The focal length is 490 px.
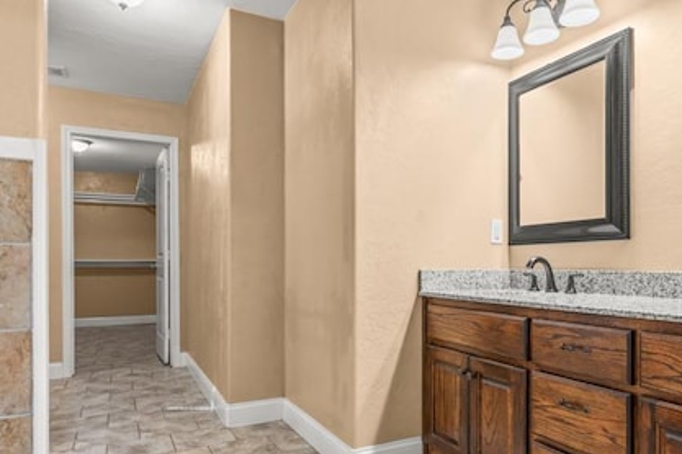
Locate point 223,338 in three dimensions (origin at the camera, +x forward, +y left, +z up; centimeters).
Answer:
(346, 79, -78)

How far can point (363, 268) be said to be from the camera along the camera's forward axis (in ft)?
7.74

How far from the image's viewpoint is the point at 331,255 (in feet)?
8.61

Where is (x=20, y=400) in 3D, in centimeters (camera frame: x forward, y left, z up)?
(151, 91, -51)

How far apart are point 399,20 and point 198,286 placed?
2.91m

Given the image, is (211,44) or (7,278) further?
(211,44)

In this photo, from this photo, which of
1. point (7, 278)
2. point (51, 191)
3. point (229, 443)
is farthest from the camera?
point (51, 191)

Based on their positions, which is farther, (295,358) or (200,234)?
(200,234)

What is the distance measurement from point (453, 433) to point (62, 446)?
2.21 m

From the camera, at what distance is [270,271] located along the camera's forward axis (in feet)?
11.4

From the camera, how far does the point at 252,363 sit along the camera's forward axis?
332 centimetres

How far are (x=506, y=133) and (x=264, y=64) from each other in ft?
5.72

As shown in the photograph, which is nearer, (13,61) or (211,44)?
(13,61)

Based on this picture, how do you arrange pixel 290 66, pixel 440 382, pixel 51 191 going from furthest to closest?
pixel 51 191 > pixel 290 66 > pixel 440 382

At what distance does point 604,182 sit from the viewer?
2.14 metres

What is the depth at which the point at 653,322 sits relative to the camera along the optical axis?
4.29 feet

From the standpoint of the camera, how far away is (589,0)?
203cm

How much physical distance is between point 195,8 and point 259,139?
90 centimetres

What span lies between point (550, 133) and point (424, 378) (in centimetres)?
142

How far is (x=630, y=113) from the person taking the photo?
6.73 feet

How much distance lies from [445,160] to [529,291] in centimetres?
80

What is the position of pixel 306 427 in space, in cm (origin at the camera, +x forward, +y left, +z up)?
(286, 20, -119)

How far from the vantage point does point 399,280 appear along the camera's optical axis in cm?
242
